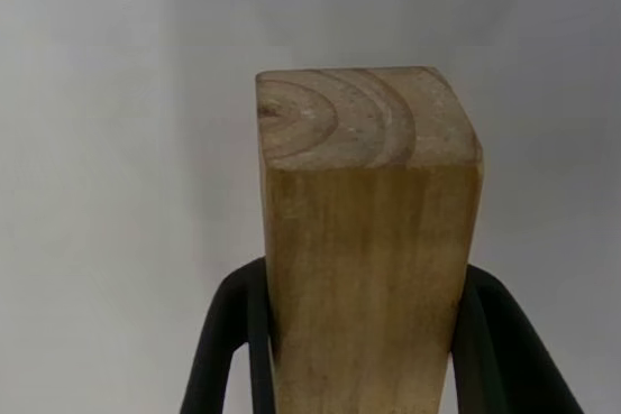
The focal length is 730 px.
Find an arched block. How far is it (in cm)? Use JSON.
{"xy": [365, 261], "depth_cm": 10.4}
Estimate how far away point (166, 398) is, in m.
0.190
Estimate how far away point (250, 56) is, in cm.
13.9
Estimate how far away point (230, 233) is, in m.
0.161
